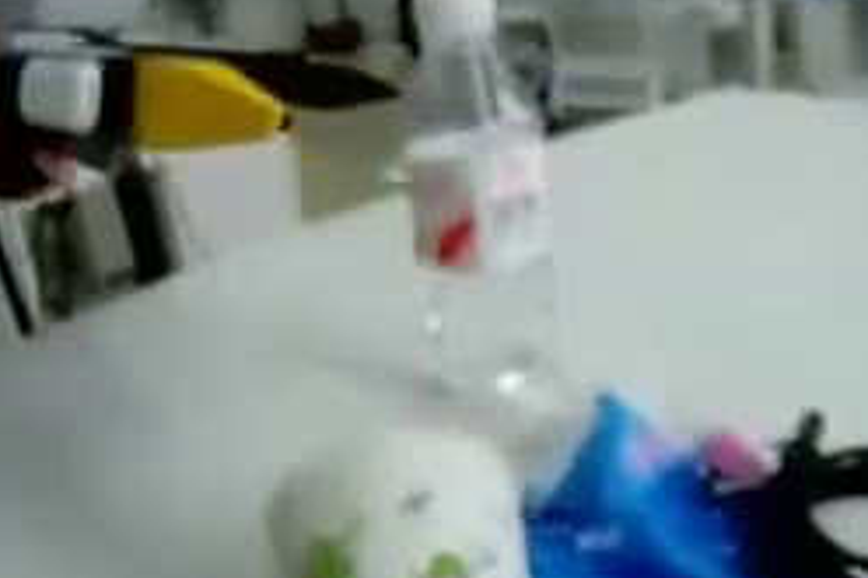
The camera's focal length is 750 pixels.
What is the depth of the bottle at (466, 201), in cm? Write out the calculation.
Physical size ≈ 5.5 cm
Edges: (413, 206), (545, 196)
Size in pixels = sqrt((545 - 413)^2 + (206 - 196)^2) = 132 px
Depth = focal length * physical size / size in pixels = 750 * 5.5 / 132 = 31.2 cm
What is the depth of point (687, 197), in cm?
56.7
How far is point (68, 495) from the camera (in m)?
0.298
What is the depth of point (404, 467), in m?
0.186
